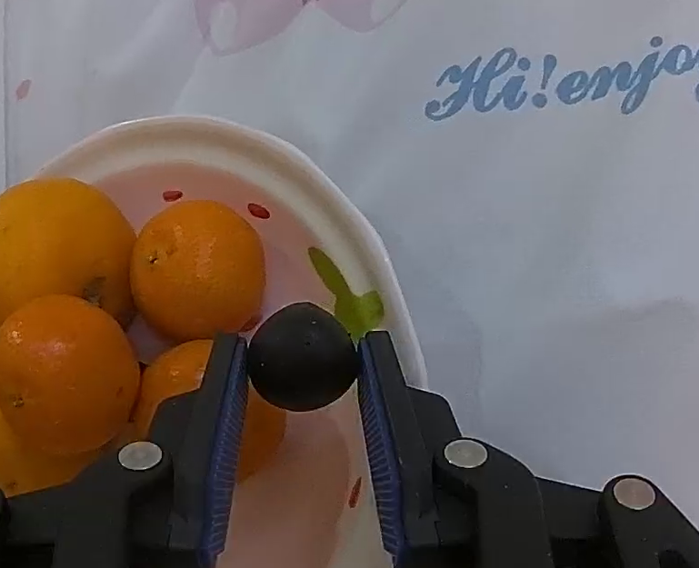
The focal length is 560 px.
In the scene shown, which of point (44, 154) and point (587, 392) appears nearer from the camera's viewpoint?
point (587, 392)

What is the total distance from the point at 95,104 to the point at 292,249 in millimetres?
112

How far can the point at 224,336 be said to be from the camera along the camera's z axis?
0.116 meters

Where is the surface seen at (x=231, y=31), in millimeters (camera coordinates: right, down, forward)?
(-44, -94, 192)

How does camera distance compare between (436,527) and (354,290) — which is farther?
(354,290)

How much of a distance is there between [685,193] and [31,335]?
174 millimetres

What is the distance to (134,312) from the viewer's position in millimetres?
175

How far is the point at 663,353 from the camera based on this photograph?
12.6 centimetres

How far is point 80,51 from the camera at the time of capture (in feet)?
0.692

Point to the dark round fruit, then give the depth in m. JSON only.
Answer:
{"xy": [304, 355], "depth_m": 0.118}

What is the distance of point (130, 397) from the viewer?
140 mm

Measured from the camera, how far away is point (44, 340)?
0.124 m

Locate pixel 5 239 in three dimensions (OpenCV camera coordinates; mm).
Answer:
(-103, -11, 147)

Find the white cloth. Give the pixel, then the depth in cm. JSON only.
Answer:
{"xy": [597, 240], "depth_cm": 13.7}

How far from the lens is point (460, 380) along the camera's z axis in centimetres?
14.5

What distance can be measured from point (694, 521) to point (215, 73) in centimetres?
21.2

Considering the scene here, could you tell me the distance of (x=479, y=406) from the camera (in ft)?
0.466

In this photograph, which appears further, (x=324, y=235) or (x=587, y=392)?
(x=324, y=235)

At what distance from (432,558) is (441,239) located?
10.0 centimetres
